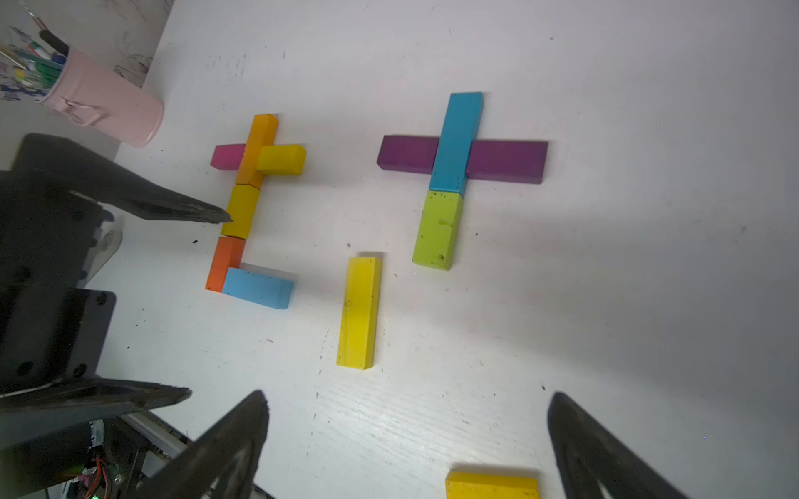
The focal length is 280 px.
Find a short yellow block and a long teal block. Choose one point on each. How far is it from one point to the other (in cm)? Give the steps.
Short yellow block: pixel (362, 295), depth ~ 25.1 cm
Long teal block: pixel (464, 109), depth ~ 25.4 cm
Offset in the image plane ~ 18.2 cm
Depth offset = 25.4 - 25.1 = 0.3 cm
Total distance = sqrt(offset in the image plane**2 + depth offset**2) = sqrt(18.2**2 + 0.3**2) = 18.2 cm
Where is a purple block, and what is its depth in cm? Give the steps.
Pixel: (500, 160)
Opposite edges: (468, 157), (545, 162)
Apparent span = sqrt((545 - 468)**2 + (162 - 157)**2) = 77 px
Actual span ~ 5.9 cm
Depth = focal length * actual span / apparent span = 280 * 5.9 / 77 = 21.5 cm
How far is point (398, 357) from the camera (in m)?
0.241
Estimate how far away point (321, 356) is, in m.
0.269
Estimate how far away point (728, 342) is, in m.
0.167
